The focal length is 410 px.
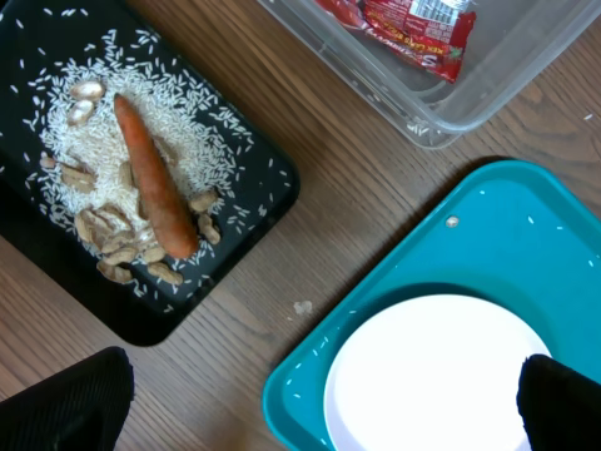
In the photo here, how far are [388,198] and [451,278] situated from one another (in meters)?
0.08

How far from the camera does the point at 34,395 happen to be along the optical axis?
0.07m

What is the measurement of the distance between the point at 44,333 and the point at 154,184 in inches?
7.09

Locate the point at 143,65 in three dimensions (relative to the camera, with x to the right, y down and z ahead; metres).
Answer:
(-0.117, -0.120, 0.312)

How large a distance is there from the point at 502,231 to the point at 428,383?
13.8 cm

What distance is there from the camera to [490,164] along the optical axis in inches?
11.34

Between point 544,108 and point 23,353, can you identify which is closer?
point 544,108

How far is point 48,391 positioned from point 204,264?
0.27 m

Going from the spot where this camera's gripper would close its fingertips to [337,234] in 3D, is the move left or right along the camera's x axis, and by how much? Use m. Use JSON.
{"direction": "right", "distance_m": 0.024}

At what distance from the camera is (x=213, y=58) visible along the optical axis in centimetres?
31.1

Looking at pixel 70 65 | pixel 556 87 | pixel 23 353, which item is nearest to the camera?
pixel 556 87

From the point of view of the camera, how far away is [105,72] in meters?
0.32

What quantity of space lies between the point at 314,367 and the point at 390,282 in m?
0.10

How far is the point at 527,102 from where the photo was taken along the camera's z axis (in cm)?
29.1

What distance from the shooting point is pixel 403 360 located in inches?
12.82

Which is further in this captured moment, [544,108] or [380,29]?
[544,108]

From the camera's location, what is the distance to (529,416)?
0.289ft

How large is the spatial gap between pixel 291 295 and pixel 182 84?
0.18 m

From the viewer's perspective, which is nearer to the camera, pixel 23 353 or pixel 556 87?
pixel 556 87

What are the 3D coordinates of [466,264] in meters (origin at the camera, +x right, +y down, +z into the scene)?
(0.131, 0.031, 0.313)

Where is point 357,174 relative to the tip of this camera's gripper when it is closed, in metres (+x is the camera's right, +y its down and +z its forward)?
(0.039, -0.073, 0.219)

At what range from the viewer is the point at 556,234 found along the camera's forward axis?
11.84 inches

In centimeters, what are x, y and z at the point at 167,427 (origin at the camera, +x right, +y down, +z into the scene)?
(-11.9, 18.2, 37.1)

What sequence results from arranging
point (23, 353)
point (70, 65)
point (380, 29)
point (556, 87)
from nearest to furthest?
point (380, 29), point (556, 87), point (70, 65), point (23, 353)

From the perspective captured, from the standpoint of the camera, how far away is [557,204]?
29.1 cm

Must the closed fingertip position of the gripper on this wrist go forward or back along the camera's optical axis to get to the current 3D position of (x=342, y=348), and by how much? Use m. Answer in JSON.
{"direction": "forward", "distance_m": 0.223}

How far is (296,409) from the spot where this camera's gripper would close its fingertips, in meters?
0.28
